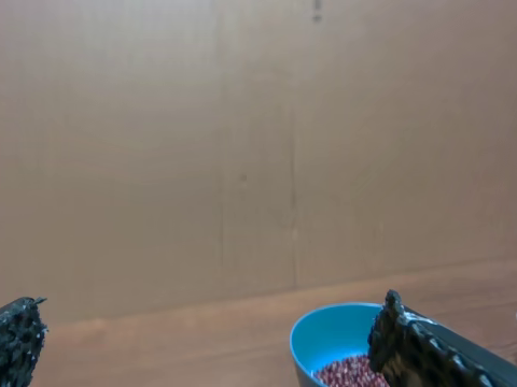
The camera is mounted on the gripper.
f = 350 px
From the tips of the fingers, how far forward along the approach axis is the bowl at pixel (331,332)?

22.5cm

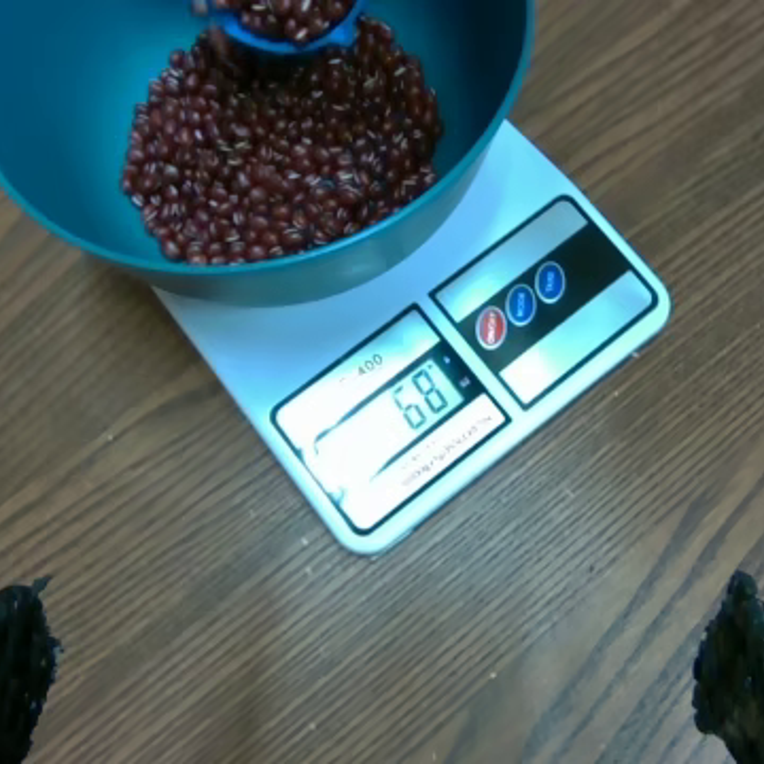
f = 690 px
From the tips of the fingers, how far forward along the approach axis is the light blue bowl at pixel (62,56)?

18.8cm

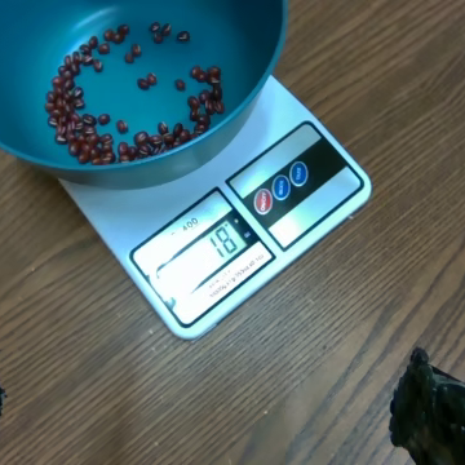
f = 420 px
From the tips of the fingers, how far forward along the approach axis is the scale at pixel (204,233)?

15.4cm

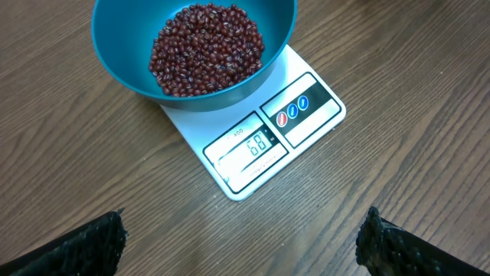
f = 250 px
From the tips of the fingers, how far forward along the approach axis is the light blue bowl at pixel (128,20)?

19.0cm

